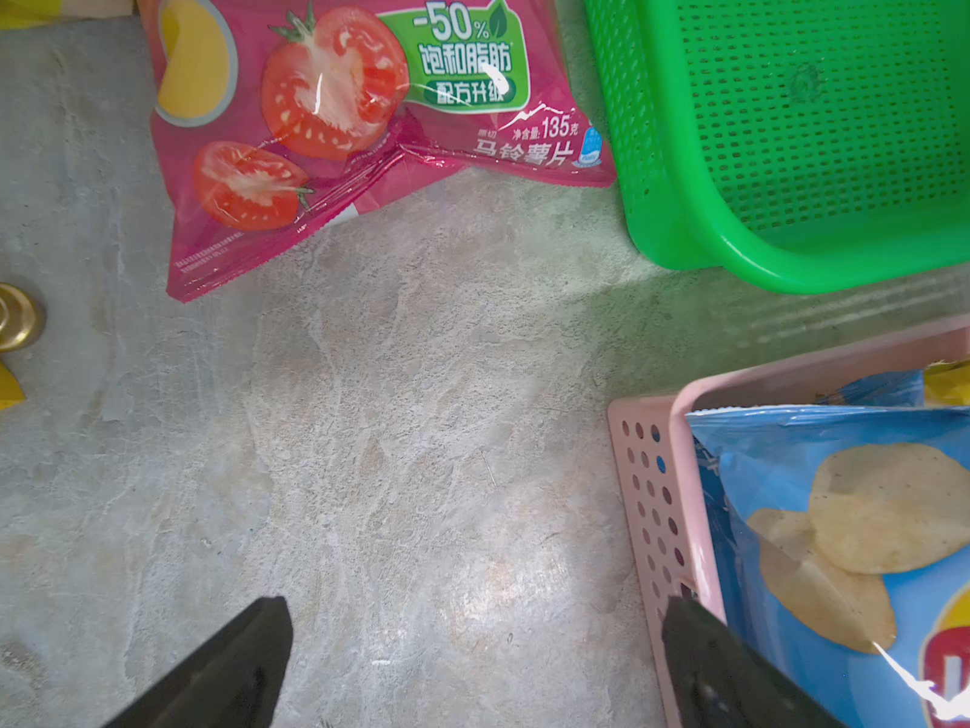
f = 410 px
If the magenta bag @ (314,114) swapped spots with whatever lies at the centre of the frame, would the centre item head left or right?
left
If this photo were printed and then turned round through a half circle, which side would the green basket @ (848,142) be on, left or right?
left
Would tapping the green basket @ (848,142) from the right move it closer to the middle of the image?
yes
